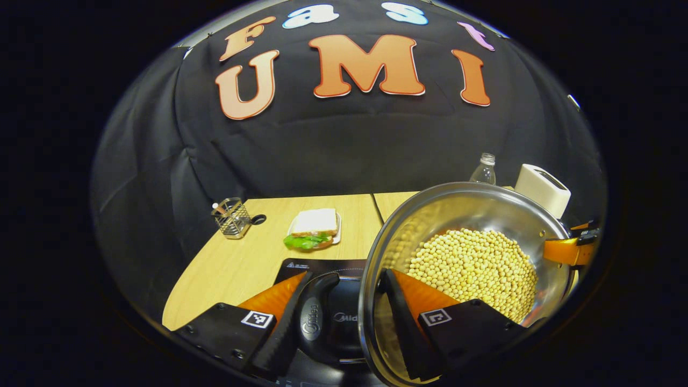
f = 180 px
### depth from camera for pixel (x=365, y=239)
39.3 cm

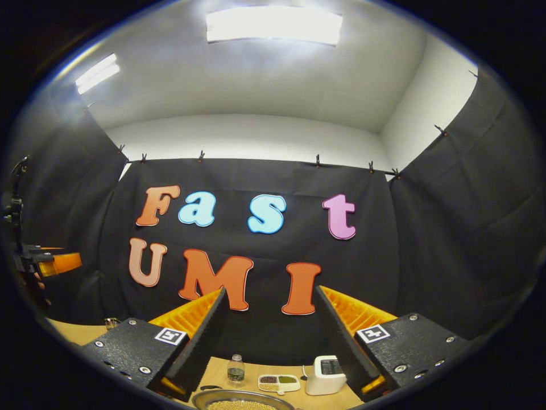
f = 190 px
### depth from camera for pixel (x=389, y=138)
165.2 cm

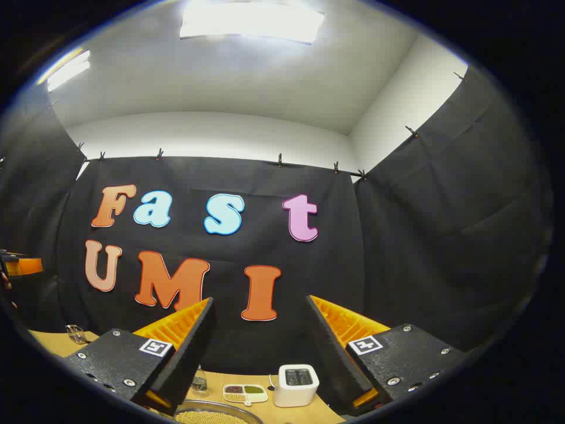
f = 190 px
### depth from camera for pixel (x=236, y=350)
63.1 cm

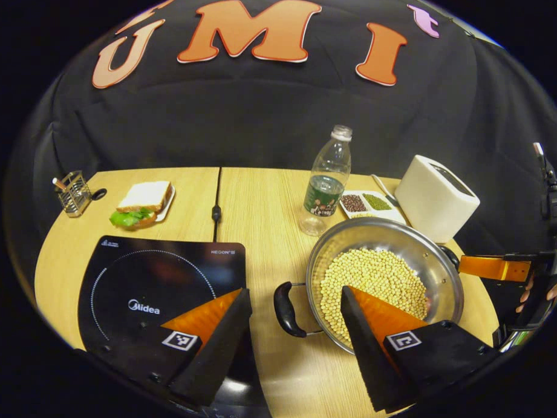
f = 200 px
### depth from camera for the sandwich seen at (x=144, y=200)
35.0 cm

